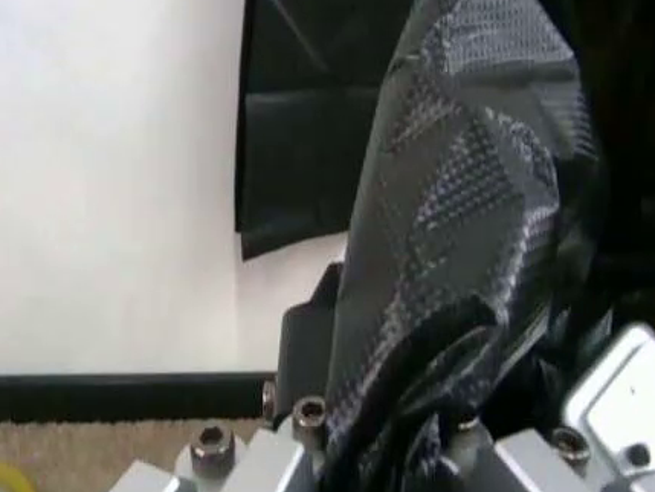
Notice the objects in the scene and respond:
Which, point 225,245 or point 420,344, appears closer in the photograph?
point 420,344

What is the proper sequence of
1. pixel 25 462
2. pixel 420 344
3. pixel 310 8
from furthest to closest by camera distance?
pixel 25 462
pixel 310 8
pixel 420 344

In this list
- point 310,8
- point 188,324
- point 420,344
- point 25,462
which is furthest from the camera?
point 188,324

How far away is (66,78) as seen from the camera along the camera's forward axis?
451 mm

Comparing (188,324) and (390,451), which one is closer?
(390,451)

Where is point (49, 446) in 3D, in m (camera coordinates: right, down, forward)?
(-0.299, 0.162, 0.510)

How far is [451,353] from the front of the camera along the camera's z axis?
0.097 m

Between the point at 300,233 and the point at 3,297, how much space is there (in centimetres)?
33.0

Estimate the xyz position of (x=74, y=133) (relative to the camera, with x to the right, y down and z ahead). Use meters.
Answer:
(-0.244, -0.080, 0.473)

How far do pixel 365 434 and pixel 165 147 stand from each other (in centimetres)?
45.0

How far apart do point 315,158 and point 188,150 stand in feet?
0.458

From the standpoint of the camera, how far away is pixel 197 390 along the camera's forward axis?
1.855 feet

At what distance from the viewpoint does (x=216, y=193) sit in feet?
1.766

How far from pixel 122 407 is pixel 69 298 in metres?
0.109

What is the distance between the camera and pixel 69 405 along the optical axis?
1.744 feet

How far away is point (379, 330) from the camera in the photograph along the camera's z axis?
98 millimetres

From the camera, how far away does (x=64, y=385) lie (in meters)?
0.527

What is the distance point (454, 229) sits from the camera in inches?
3.83

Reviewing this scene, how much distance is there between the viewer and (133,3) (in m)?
0.441

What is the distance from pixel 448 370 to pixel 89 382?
53.2 cm

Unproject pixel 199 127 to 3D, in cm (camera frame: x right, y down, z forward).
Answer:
(-13.0, -8.9, 50.3)

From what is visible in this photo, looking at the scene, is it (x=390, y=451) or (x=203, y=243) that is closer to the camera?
(x=390, y=451)

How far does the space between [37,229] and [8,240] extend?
0.099 feet
